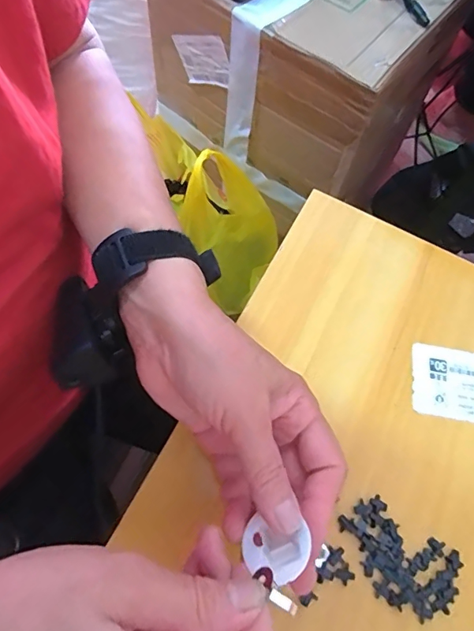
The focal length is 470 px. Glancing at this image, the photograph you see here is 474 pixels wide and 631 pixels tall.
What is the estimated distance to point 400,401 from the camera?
12.86 inches

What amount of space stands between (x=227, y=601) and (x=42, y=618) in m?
0.071

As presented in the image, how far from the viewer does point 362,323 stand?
348mm

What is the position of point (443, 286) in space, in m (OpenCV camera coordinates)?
(0.160, -0.023, 0.361)

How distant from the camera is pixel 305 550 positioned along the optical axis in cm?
23.1

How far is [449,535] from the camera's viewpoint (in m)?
0.296

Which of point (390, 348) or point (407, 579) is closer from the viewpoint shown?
point (407, 579)

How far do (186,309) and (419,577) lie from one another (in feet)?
0.681

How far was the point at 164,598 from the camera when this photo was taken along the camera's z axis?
192 mm

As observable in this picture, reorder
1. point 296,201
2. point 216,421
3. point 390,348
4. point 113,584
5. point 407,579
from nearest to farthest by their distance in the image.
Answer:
point 113,584 < point 216,421 < point 407,579 < point 390,348 < point 296,201

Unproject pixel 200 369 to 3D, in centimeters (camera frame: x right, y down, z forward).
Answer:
(-1.7, 2.5, 22.9)

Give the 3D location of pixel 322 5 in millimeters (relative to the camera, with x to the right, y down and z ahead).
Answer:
(98, -357, 508)

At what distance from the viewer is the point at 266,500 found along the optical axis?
23.0cm

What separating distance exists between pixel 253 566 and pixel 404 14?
0.569 metres

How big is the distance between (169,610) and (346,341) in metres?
0.205

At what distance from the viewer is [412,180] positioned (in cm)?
65.7

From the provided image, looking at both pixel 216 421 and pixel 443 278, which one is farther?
pixel 443 278

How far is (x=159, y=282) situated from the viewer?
25.1cm

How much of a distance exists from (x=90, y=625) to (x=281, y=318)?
0.715 feet

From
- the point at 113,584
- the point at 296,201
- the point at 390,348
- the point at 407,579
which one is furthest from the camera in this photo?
the point at 296,201

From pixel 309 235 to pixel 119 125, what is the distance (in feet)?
0.541

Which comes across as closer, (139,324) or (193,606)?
(193,606)

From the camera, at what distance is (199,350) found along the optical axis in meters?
0.231
